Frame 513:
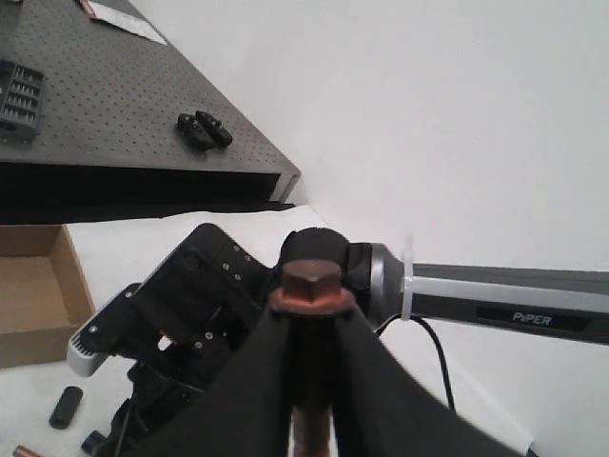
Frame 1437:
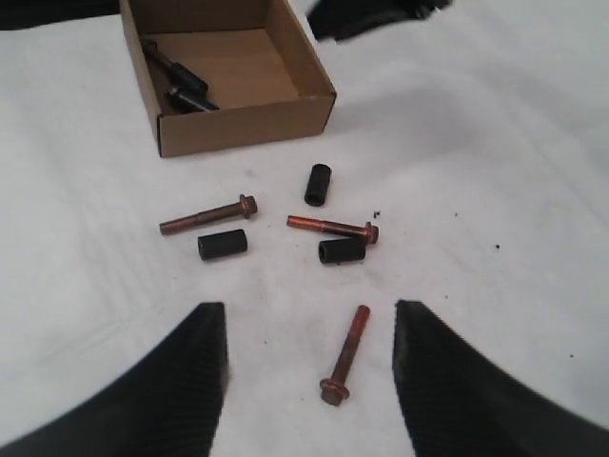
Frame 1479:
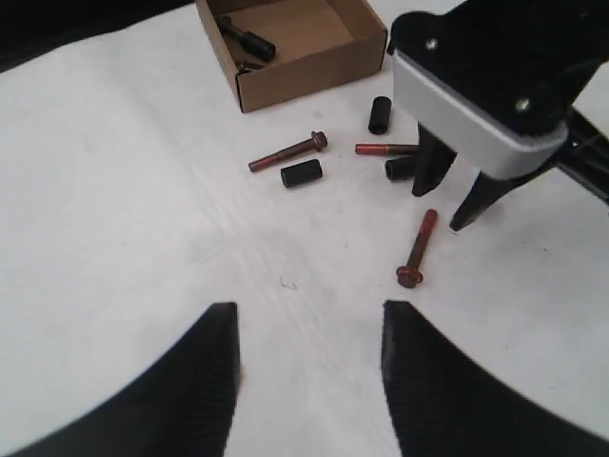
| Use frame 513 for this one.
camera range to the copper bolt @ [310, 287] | 10.2 cm |
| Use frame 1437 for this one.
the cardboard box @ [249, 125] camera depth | 38.5 cm |
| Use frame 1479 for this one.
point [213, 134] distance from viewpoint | 43.5 cm |
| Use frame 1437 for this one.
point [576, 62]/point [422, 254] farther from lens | Point [576, 62] |
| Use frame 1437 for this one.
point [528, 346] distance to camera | 36.4 cm |
